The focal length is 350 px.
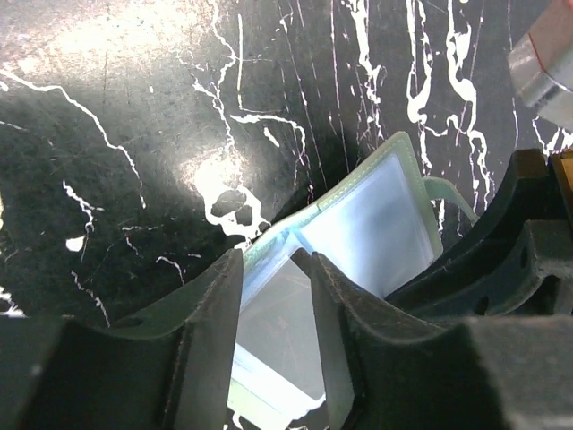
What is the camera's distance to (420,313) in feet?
0.607

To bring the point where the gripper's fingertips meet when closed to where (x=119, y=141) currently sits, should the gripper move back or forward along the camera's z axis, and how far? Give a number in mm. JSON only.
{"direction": "back", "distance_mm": 21}

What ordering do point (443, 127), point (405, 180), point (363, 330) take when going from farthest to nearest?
point (443, 127) → point (405, 180) → point (363, 330)

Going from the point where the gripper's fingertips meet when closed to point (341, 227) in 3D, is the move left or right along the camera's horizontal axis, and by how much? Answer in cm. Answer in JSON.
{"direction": "right", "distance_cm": 3.3}

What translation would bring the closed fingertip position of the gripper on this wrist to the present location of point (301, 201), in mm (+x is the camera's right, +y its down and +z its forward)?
(13, -27, 29)

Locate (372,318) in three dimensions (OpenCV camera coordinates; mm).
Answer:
(20, 22, 77)

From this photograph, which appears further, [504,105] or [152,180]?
[504,105]

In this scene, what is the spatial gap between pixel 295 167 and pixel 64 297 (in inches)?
4.41

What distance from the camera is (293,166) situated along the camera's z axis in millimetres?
170

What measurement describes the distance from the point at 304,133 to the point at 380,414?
0.431ft

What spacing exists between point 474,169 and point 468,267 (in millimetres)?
108

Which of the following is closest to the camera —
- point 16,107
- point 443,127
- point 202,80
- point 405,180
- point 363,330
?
point 363,330

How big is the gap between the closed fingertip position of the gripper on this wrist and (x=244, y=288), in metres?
0.024

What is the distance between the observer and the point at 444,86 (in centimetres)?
21.1

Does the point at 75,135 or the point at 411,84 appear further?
the point at 411,84

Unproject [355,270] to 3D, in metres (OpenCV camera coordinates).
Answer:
(0.042, 0.030, 0.196)

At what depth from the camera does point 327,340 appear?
106 mm

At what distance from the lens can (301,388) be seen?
197mm

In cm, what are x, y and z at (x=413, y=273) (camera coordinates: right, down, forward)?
(8.6, 3.6, 22.5)

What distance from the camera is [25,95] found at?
111 mm

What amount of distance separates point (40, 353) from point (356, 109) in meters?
0.176

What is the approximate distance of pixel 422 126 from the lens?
8.28 inches

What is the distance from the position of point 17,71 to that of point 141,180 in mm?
50

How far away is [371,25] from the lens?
172mm

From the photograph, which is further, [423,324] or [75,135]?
[75,135]

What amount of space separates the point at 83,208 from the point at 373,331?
112 mm

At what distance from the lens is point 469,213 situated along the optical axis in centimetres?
26.1
